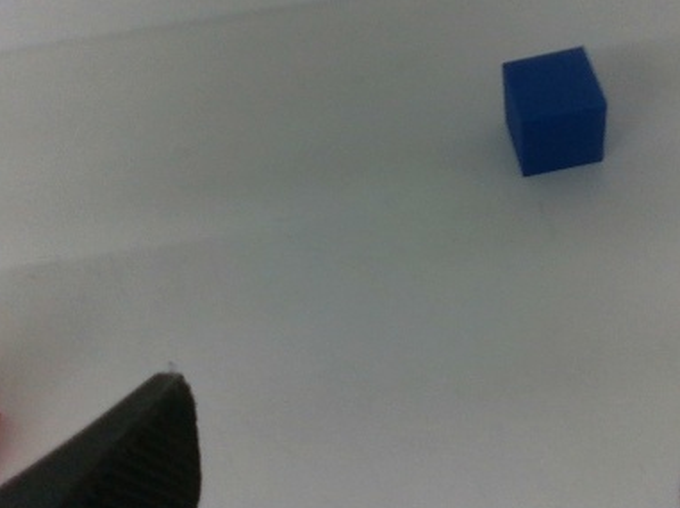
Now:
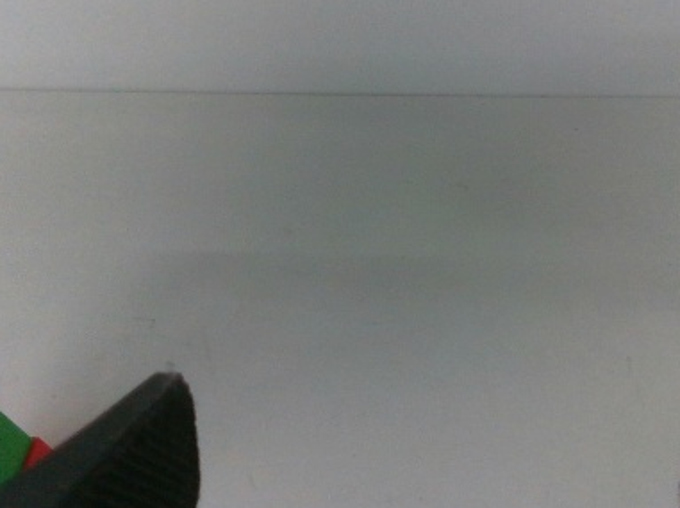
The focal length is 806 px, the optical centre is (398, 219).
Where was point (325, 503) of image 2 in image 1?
[259, 393]
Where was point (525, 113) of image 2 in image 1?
[414, 6]
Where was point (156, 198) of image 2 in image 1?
[51, 145]
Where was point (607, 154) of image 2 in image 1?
[498, 29]
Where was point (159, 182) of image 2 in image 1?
[52, 130]
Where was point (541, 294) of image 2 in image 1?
[450, 166]
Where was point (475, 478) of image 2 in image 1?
[405, 343]
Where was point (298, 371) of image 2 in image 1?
[217, 279]
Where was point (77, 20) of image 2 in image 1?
out of view
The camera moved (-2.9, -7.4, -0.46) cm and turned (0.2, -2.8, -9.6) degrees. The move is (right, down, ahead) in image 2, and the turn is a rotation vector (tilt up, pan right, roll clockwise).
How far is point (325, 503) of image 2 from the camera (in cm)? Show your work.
Same point in image 1: (259, 393)
Lens distortion: small
With the camera's turn undone = (259, 393) rotated by (-0.2, 2.8, 9.6) degrees = (272, 372)
Parallax in y = 372 - 503 = -131 px
Pixels from centre = 372 - 219 = 153 px
Depth = (focal length × move down - pixels from centre × move ahead) / parallax = (806 × (-7.4) - 153 × (-0.46)) / (-131) = (-5964.4 - (-70.38)) / (-131) = -5894.02 / (-131) = 45.0 cm
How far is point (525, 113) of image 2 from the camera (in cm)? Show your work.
Same point in image 1: (414, 6)
Lens distortion: small
With the camera's turn undone = (414, 6) rotated by (-0.2, 2.8, 9.6) degrees = (488, 17)
Parallax in y = 17 - 113 = -96 px
Pixels from centre = 17 - 219 = -202 px
Depth = (focal length × move down - pixels from centre × move ahead) / parallax = (806 × (-7.4) - (-202) × (-0.46)) / (-96) = (-5964.4 - 92.92) / (-96) = -6057.32 / (-96) = 63.1 cm
